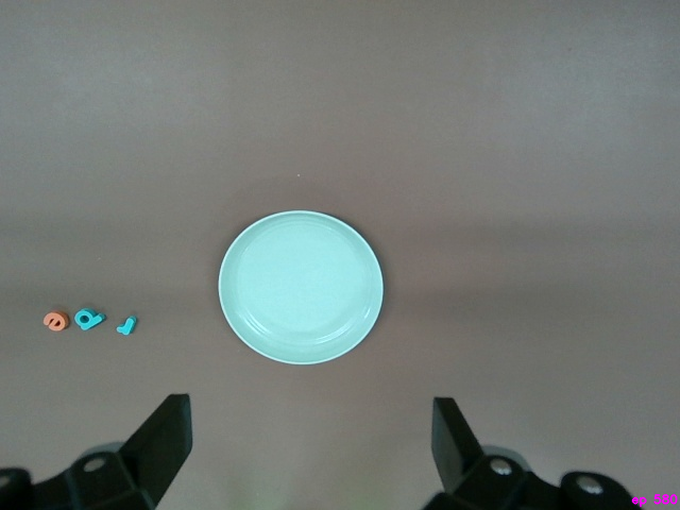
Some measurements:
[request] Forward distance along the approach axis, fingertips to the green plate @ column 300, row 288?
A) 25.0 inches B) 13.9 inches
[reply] B
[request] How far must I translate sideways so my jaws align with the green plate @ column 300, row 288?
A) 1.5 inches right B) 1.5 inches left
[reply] B
